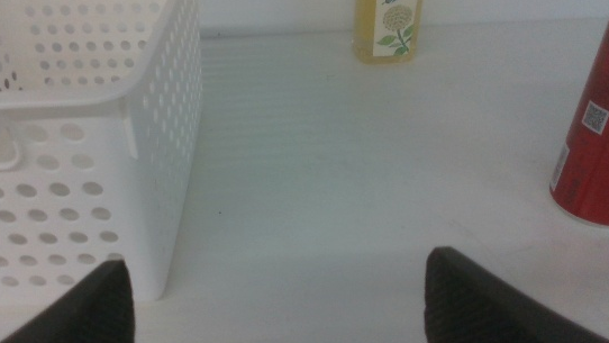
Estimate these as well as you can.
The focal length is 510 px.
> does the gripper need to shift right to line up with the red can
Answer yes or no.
yes
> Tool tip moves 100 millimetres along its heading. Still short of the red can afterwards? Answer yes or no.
yes
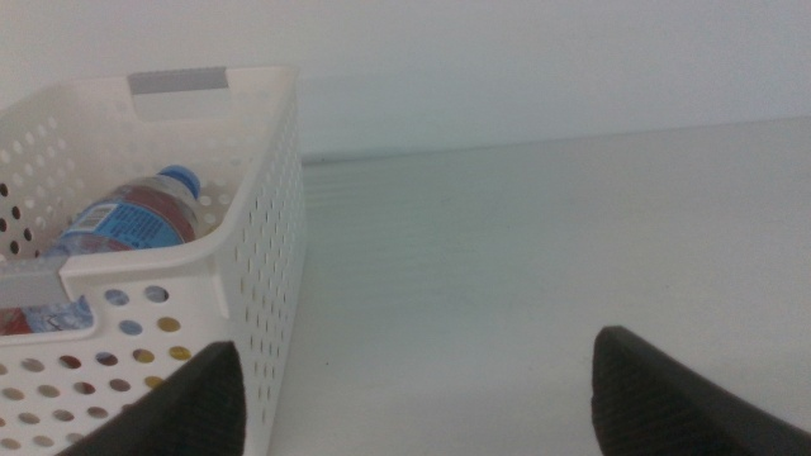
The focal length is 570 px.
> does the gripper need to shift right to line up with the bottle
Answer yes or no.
no
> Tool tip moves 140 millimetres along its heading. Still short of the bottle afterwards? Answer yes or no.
yes
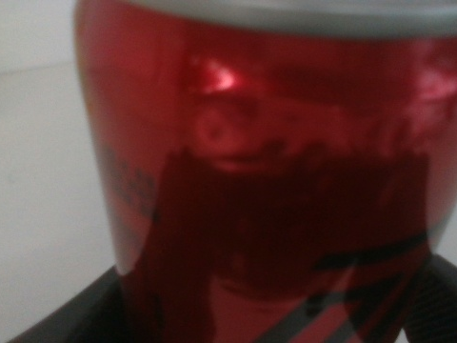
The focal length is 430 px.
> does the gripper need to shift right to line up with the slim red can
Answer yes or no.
yes
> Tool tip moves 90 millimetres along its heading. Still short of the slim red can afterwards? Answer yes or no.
yes
